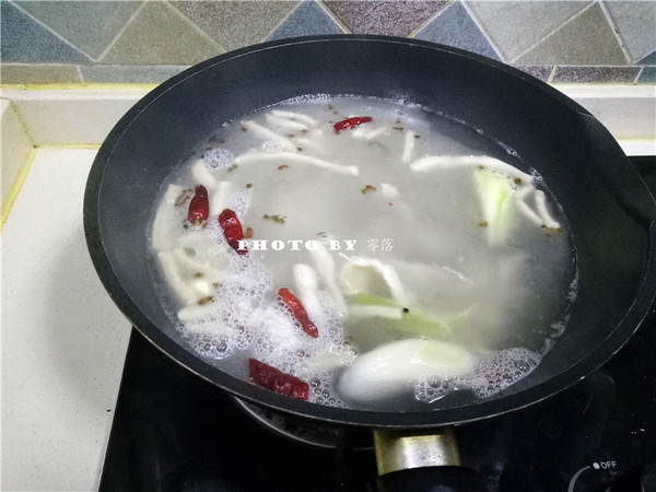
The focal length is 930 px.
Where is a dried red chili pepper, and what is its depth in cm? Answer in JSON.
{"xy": [277, 379], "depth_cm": 47.6}
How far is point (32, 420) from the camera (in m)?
0.536
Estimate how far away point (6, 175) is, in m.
0.642
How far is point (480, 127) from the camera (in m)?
0.609
